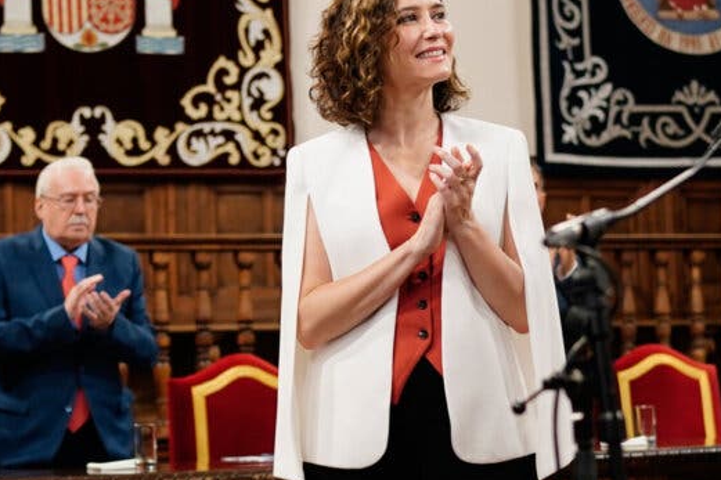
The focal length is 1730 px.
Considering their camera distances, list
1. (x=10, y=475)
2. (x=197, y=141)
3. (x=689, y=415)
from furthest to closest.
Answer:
1. (x=197, y=141)
2. (x=689, y=415)
3. (x=10, y=475)

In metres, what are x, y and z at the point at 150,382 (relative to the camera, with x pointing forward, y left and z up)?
(7.69, 0.92, -0.62)

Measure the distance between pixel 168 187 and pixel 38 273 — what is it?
9.79 feet

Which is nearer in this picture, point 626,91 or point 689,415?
point 689,415

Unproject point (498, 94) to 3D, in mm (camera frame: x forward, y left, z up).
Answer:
(8449, -679, 713)

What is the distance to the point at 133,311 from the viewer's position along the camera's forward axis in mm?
5325

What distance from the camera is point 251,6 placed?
8043mm

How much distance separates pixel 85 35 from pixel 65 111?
0.36 m

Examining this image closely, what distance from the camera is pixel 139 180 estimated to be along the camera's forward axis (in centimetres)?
800

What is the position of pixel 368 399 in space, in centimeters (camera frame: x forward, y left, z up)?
(243, -1, -22)

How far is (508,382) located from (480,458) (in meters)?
0.14

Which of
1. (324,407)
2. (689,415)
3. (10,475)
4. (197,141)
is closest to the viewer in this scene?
(324,407)

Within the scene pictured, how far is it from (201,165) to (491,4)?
170 centimetres

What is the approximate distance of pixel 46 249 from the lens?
514 centimetres

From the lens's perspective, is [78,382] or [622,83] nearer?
[78,382]

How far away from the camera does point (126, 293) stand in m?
4.73

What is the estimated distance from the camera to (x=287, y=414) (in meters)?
2.50

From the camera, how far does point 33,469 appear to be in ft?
15.2

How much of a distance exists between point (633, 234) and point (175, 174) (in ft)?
7.44

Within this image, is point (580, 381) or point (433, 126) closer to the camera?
point (580, 381)

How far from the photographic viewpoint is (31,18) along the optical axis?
7746mm

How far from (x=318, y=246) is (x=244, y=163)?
548 cm

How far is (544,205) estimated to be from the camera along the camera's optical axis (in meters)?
8.01
